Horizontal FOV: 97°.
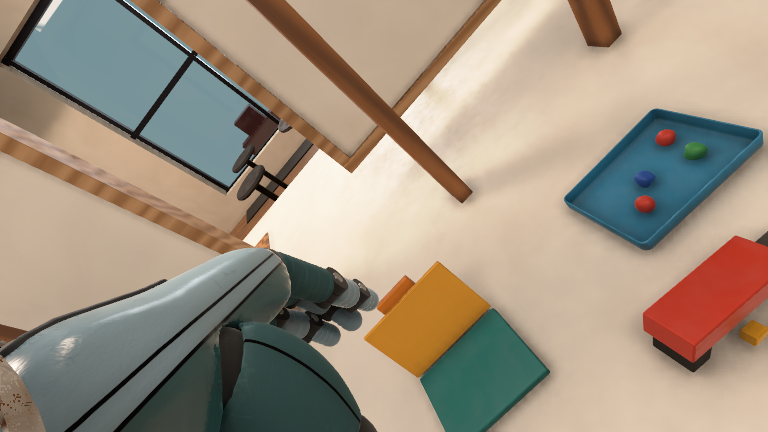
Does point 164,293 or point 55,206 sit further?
point 55,206

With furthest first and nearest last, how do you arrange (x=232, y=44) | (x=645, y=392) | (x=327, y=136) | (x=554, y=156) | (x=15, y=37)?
(x=15, y=37), (x=327, y=136), (x=232, y=44), (x=554, y=156), (x=645, y=392)

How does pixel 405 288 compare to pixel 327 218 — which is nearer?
pixel 405 288

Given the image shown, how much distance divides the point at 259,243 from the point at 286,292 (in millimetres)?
1637

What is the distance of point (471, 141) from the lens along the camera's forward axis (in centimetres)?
94.7

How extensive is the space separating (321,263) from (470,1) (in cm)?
90.2

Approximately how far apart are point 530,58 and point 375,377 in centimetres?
92.2

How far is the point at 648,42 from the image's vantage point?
0.714m

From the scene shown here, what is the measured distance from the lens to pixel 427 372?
65.7cm

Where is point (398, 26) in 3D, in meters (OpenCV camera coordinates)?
(0.038, -0.503, 0.911)

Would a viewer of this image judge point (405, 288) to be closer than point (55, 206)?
Yes

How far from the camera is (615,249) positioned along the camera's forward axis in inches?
21.85

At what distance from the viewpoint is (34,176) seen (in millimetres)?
696

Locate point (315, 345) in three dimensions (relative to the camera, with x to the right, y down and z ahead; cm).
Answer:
(-19.2, 36.2, 96.1)

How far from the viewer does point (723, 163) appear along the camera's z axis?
20.10 inches

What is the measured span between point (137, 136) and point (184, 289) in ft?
16.267

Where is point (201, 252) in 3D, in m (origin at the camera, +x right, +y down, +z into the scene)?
(-0.474, 0.095, 0.891)

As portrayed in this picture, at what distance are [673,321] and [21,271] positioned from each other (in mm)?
1202

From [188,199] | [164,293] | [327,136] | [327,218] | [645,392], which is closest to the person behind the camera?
[164,293]

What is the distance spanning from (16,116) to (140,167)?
3.683 ft

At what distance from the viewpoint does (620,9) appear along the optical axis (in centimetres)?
81.6

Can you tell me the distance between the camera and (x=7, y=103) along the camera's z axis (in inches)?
135.49

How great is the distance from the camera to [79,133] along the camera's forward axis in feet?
12.311
